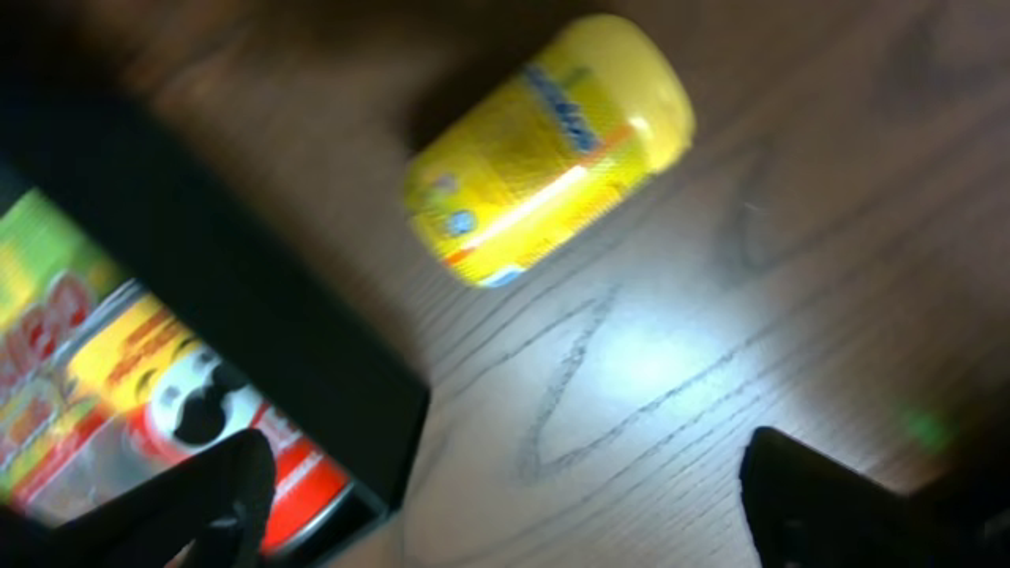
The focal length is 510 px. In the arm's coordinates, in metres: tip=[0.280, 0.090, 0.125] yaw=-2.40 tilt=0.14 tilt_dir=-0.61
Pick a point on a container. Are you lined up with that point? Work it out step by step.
Container: pixel (579, 128)
Going straight down, the gripper lands at: (511, 270)
Gap right in the image ≈ 0.021 m
Gap up in the image ≈ 0.061 m
Image right, in the arm's axes = (cos(yaw), sin(yaw)) = (cos(-2.40), sin(-2.40)) = (-0.737, -0.675)
Image up, in the arm's axes = (-sin(yaw), cos(yaw)) = (0.675, -0.737)
Move = gap right × image right + gap up × image up = 0.021 × (-0.737, -0.675) + 0.061 × (0.675, -0.737) = (0.026, -0.059) m
Goal = tip + move = (0.280, 0.090) + (0.026, -0.059) = (0.306, 0.031) m
Length of the move = √(0.026² + (-0.059)²) = 0.064 m
Lined up (within 0.02 m)? 0.064 ≥ 0.02, so no
